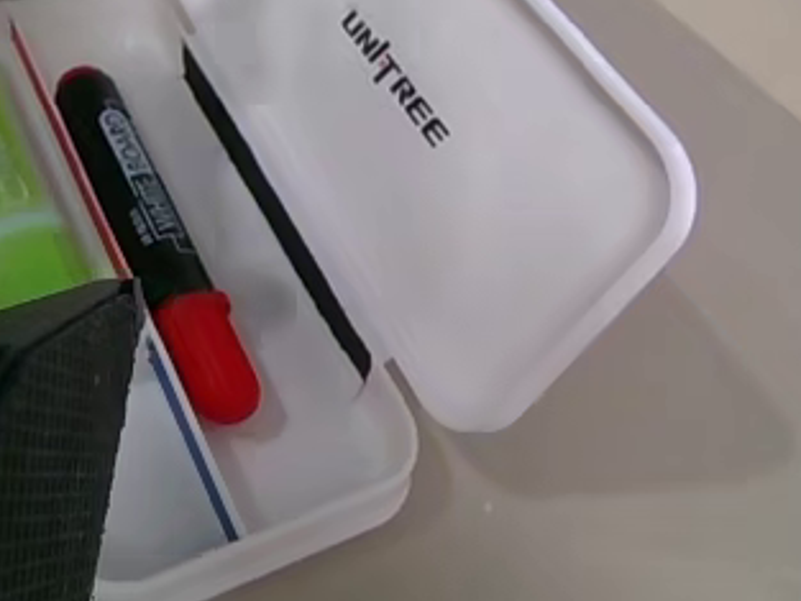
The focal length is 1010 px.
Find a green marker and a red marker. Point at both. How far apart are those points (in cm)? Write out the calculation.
Green marker: pixel (24, 254), depth: about 26.2 cm
Red marker: pixel (190, 310), depth: about 25.7 cm
Difference in the image plane: about 4.7 cm
Depth difference = 26.2 - 25.7 = 0.5 cm
Total distance = sqrt(difference in the image plane^2 + depth difference^2) = sqrt(4.7^2 + 0.5^2) = 4.7 cm
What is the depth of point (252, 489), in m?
0.245
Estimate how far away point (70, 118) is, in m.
0.298
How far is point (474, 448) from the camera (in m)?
0.261
